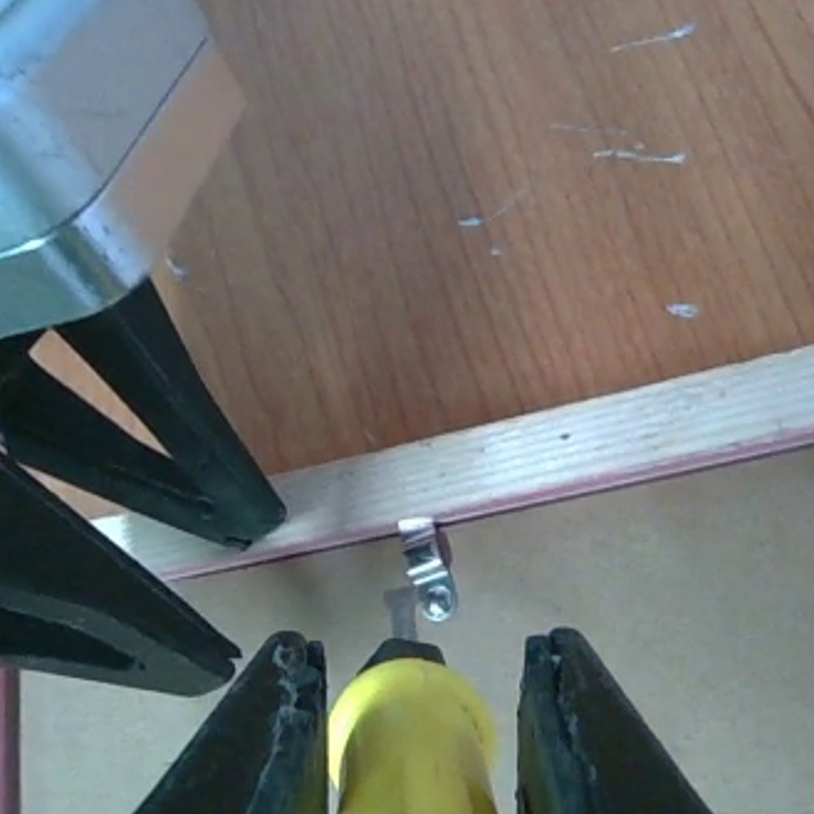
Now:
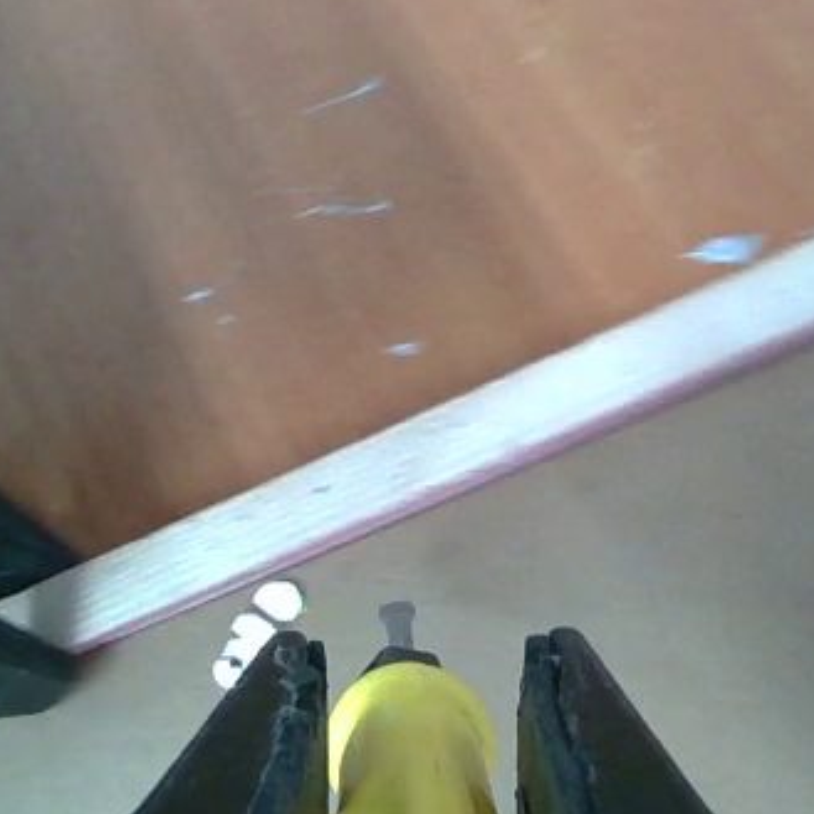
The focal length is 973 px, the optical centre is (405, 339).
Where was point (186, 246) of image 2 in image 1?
[466, 169]
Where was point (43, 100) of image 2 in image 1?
[341, 6]
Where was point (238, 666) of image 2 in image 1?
[461, 595]
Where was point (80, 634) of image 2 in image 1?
[312, 532]
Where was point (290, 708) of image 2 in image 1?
on the gripper
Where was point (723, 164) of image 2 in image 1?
out of view
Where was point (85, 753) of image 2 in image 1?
hidden
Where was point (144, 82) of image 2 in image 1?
out of view
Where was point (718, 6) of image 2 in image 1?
out of view
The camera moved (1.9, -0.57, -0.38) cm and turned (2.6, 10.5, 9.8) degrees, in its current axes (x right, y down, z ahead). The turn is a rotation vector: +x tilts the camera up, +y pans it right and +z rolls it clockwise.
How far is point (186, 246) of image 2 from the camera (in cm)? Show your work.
Same point in image 1: (466, 169)
Lens distortion: small
With the camera's turn undone = (466, 169) rotated by (-2.6, -10.5, -9.8) degrees = (262, 220)
Disparity in x = 262 - 186 = 76 px
Pixels from centre = 262 - 405 = -143 px
Depth = (focal length * move right - pixels from centre * move ahead) / disparity = (973 * 1.9 - (-143) * (-0.38)) / 76 = (1848.7 - 54.34) / 76 = 1794.36 / 76 = 23.6 cm
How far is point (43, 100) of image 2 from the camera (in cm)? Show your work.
Same point in image 1: (341, 6)
Lens distortion: small
With the camera's turn undone = (341, 6) rotated by (-2.6, -10.5, -9.8) degrees = (107, 75)
Disparity in x = 107 - 43 = 64 px
Pixels from centre = 107 - 405 = -298 px
Depth = (focal length * move right - pixels from centre * move ahead) / disparity = (973 * 1.9 - (-298) * (-0.38)) / 64 = (1848.7 - 113.24) / 64 = 1735.46 / 64 = 27.1 cm
